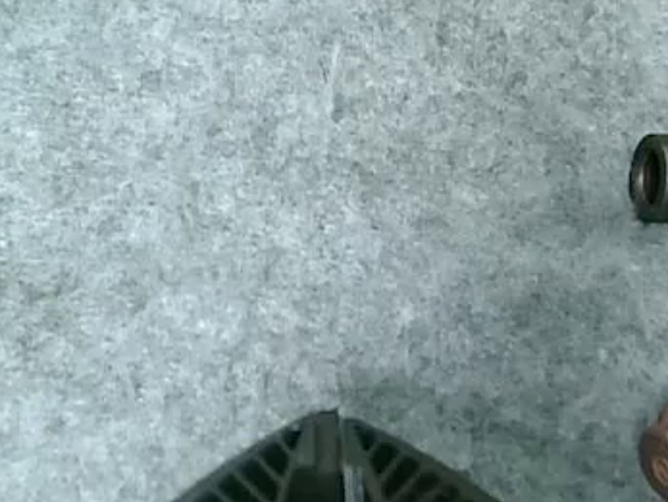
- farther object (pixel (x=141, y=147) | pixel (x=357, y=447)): Pixel (x=141, y=147).
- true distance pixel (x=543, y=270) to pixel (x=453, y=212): 2 cm.
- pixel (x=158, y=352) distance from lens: 16 cm.
